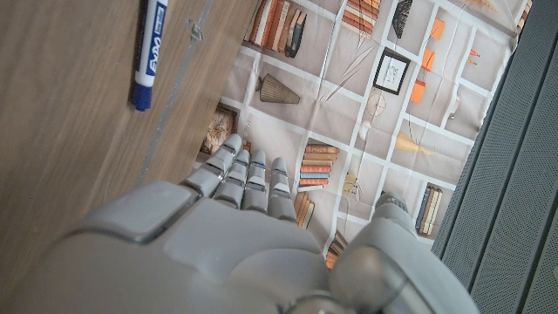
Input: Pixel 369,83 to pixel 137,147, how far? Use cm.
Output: approx 62.8 cm
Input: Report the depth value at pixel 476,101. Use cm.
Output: Roughly 67.5 cm from the viewpoint.
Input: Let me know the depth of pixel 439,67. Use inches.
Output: Somewhere near 25.3 in.
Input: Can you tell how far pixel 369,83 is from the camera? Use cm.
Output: The camera is 61.5 cm from pixel 369,83.
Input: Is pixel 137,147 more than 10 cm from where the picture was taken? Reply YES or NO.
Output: YES.
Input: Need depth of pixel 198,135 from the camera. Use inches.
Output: The depth is 19.4 in.
